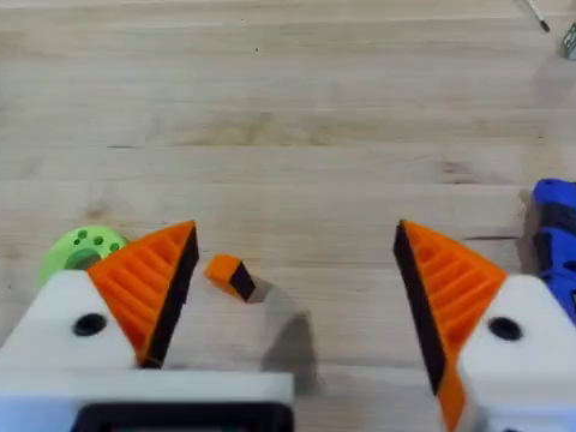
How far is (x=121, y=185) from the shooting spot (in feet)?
1.580

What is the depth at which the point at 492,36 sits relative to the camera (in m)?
0.523

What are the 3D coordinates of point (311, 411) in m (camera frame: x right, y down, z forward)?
(0.020, 0.168, 0.380)

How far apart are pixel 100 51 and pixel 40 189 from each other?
7.97 inches

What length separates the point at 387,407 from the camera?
37.6 cm

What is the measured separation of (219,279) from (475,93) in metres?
0.358

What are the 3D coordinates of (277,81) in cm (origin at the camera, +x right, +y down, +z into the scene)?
(-1.2, -16.2, 52.2)

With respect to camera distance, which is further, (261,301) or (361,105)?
(361,105)

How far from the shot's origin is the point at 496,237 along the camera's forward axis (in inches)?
16.82

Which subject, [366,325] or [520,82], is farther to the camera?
[520,82]

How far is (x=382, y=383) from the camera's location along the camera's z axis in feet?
1.261

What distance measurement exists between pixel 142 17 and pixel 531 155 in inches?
20.01

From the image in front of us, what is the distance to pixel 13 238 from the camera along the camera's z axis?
0.466 metres

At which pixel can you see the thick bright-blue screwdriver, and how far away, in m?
(570,257), 0.375 m

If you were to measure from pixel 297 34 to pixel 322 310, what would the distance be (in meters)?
0.347

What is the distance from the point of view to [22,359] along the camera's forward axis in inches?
5.34

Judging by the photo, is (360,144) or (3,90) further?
(3,90)

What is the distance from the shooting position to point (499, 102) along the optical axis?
487 mm
